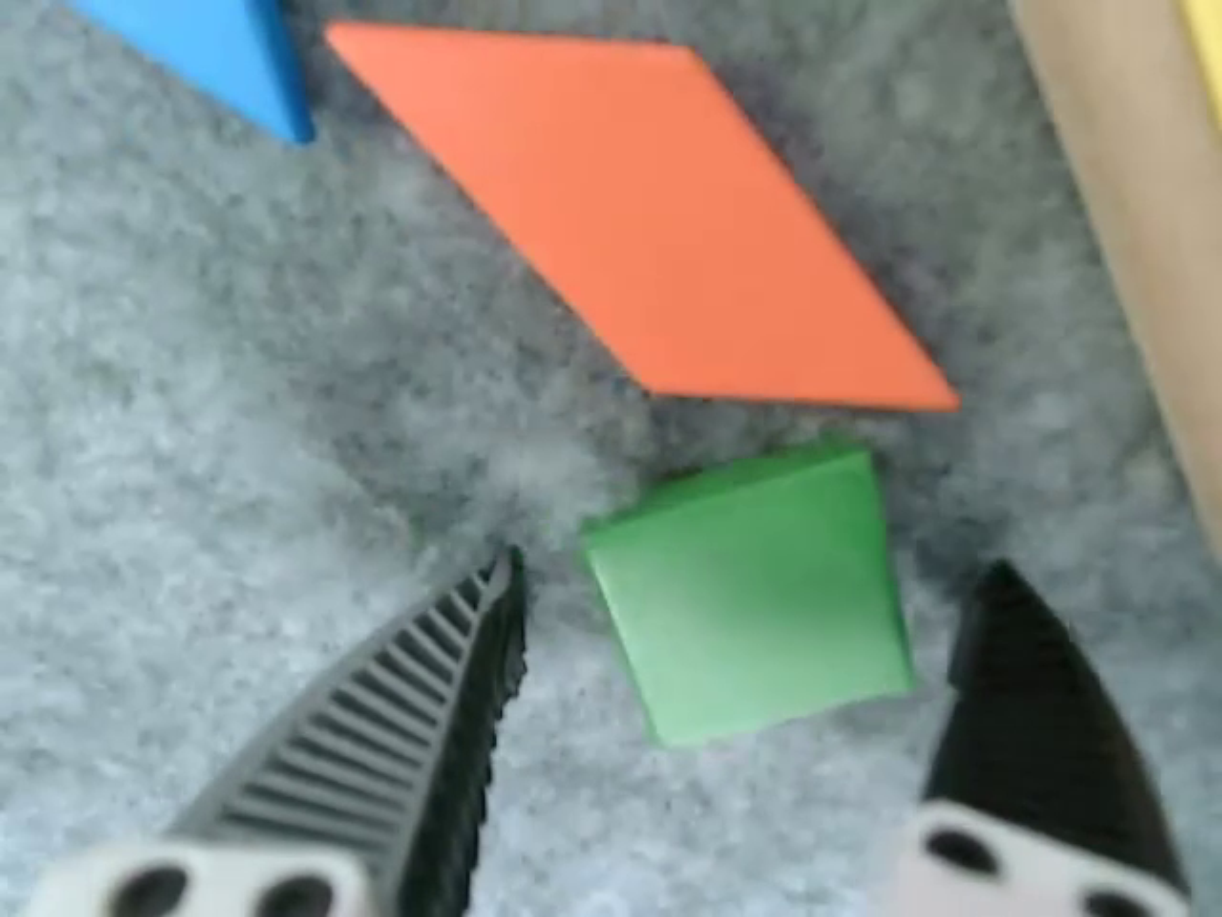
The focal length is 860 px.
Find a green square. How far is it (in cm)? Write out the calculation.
Pixel: (749, 616)
Edges: (615, 628), (889, 560)
Apparent size = √((889 − 615)² + (628 − 560)²) = 282 px
Actual size ≈ 3.3 cm
Distance = focal length × actual size ÷ apparent size = 860 × 3.3 ÷ 282 = 10.1 cm
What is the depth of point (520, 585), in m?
0.11
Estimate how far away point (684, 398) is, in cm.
10.5
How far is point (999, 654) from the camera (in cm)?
9.6
